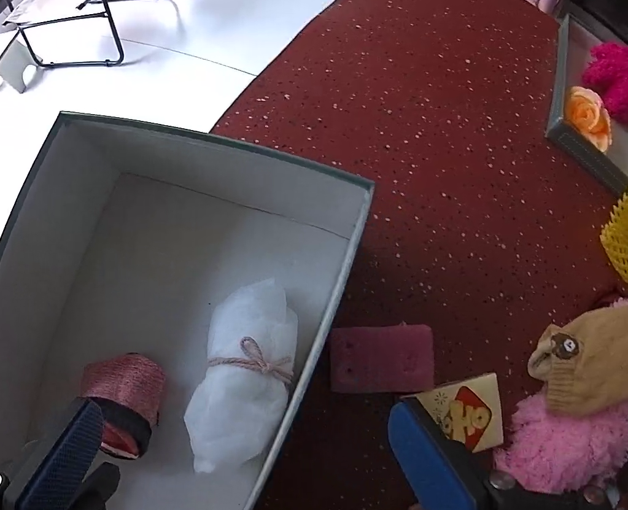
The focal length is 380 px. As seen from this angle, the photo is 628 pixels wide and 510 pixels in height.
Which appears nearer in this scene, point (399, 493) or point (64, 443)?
point (64, 443)

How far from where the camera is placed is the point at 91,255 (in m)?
0.26

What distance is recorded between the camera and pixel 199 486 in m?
0.22

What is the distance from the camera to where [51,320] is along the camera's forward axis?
0.780ft

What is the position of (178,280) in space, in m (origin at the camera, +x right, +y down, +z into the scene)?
(-0.094, 0.017, 0.251)

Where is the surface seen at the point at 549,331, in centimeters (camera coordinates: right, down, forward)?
(16.0, 4.4, 21.3)

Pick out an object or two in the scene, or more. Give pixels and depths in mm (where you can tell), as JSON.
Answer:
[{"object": "tray", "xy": [585, 150]}, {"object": "tan knit hat", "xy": [616, 365]}, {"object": "large white box", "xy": [334, 273]}, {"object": "maroon sponge", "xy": [383, 359], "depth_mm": 225}, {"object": "small yellow-red carton", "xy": [469, 414], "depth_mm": 213}]

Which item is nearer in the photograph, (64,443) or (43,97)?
(64,443)

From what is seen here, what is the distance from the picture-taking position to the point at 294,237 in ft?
0.85

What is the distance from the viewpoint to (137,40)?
99.2 cm

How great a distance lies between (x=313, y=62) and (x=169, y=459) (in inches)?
13.35

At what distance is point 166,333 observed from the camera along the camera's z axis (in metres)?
0.24

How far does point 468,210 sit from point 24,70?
4.802ft

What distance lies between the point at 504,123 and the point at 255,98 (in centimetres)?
21.6

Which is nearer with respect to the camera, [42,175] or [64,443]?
[64,443]

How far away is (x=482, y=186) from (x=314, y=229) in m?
0.14

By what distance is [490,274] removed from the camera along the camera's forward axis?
0.845 feet

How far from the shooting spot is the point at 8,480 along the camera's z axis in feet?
0.17
